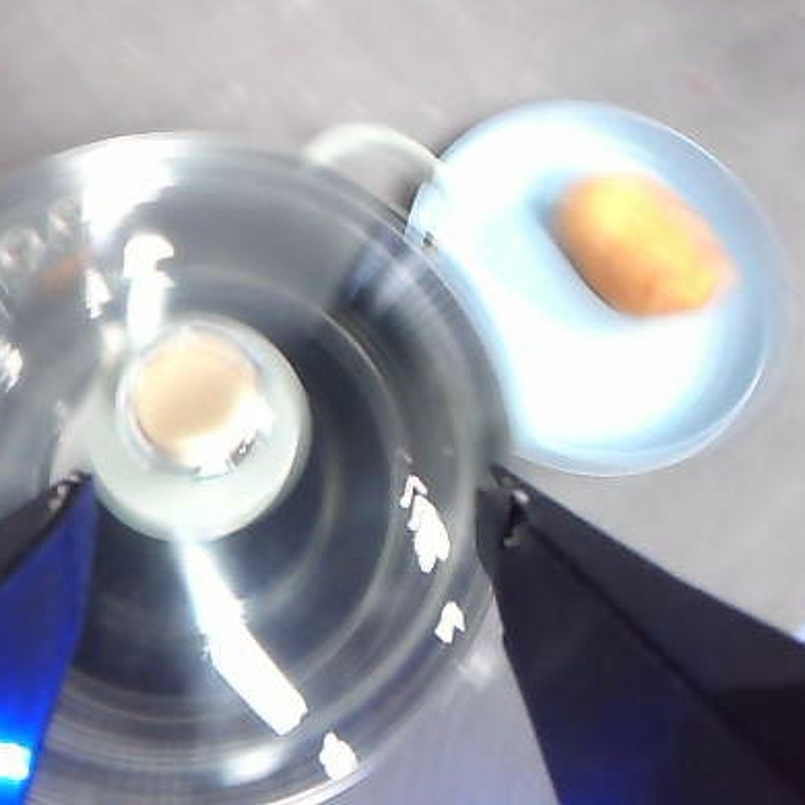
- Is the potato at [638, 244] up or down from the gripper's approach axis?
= down
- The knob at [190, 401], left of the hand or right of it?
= left
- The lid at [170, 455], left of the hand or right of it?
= left
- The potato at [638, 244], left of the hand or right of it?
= right
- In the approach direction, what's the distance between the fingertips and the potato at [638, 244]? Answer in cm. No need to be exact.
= 34
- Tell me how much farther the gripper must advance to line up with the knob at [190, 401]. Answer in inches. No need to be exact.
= 5
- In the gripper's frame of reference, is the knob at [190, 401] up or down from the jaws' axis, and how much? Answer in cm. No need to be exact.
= down by 5
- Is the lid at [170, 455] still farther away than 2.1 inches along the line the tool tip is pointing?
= yes
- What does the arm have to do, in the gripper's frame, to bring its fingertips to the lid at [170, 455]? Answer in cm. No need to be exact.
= left by 4, down by 7 and forward by 13
